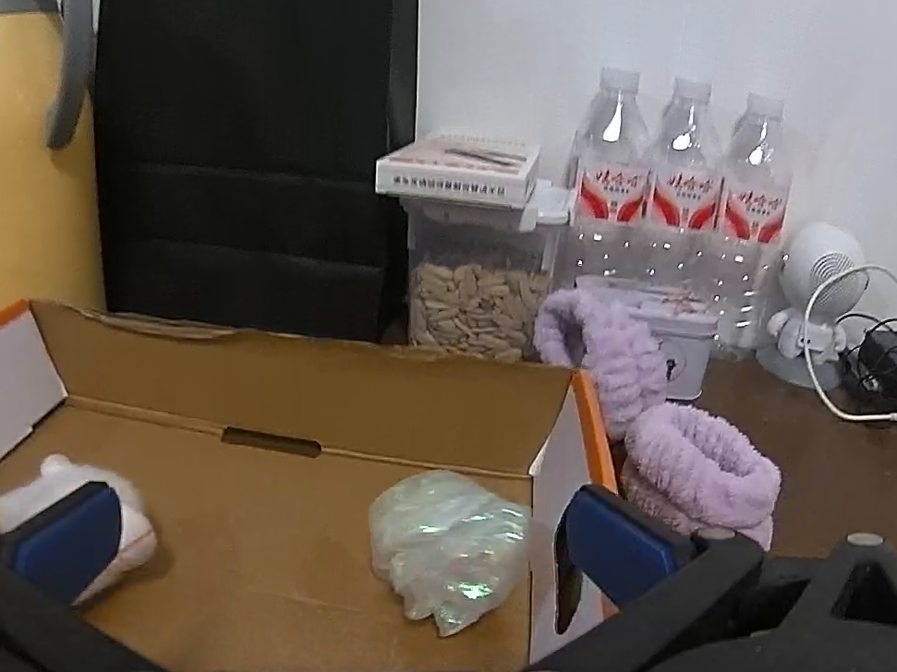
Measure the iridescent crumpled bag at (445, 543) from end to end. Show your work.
Real size: about 6.1 cm
Edges: (405, 617), (478, 484)
Size in the image = sqrt((478 - 405)^2 + (617 - 484)^2) = 152 px
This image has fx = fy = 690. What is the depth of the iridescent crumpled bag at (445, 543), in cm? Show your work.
Depth = focal length * real size / size in the image = 690 * 6.1 / 152 = 27.7 cm
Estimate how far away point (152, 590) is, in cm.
28.1
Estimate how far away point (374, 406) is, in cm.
37.3
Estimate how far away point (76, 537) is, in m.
0.11
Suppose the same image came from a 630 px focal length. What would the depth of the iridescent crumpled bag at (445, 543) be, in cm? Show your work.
Depth = focal length * real size / size in the image = 630 * 6.1 / 152 = 25.3 cm
